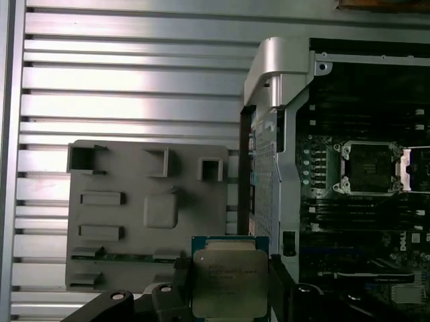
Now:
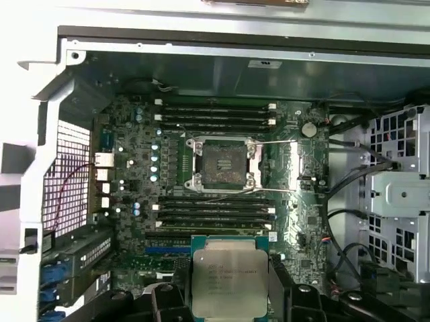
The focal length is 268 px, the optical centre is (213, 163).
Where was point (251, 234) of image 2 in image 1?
[396, 235]
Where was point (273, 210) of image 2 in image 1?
[423, 212]
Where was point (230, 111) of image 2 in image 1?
[374, 116]
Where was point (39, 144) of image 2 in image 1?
[278, 151]
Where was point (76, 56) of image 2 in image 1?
[322, 67]
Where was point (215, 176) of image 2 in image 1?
[361, 179]
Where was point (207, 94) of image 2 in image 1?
[357, 100]
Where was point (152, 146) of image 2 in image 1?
[304, 151]
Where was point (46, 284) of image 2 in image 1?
hidden
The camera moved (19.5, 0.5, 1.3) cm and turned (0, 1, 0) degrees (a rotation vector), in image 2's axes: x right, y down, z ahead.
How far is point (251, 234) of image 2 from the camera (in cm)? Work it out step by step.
In image 1: (396, 235)
Lens distortion: small
With the camera's turn undone = (396, 235) rotated by (0, -1, 0) degrees = (389, 234)
Disparity in x = 389 − 251 = 138 px
Pixels from centre = 389 − 213 = 176 px
Depth = (focal length × move right − pixels from centre × move ahead) / disparity = (268 × 19.5 − 176 × 1.3) / 138 = (5226 − 228.8) / 138 = 4997.2 / 138 = 36.2 cm
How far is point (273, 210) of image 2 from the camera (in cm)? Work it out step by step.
In image 1: (423, 212)
Lens distortion: small
With the camera's turn undone = (423, 212) rotated by (0, -1, 0) degrees = (416, 211)
Disparity in x = 416 − 273 = 143 px
Pixels from centre = 416 − 213 = 203 px
Depth = (focal length × move right − pixels from centre × move ahead) / disparity = (268 × 19.5 − 203 × 1.3) / 143 = (5226 − 263.9) / 143 = 4962.1 / 143 = 34.7 cm
